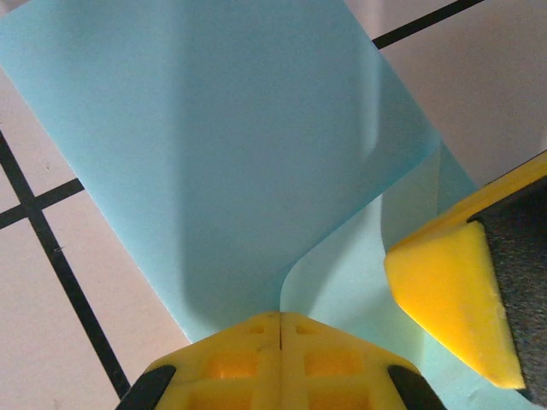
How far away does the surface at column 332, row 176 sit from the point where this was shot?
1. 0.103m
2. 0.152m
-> 1
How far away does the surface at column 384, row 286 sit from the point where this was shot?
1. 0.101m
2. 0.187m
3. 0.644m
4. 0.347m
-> 1
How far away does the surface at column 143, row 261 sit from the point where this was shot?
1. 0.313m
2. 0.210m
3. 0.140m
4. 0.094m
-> 4
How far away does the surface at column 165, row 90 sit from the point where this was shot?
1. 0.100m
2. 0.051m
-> 1
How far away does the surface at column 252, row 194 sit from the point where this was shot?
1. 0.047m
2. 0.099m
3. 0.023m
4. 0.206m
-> 2
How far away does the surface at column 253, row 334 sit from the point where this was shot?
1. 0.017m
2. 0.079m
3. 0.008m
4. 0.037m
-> 2
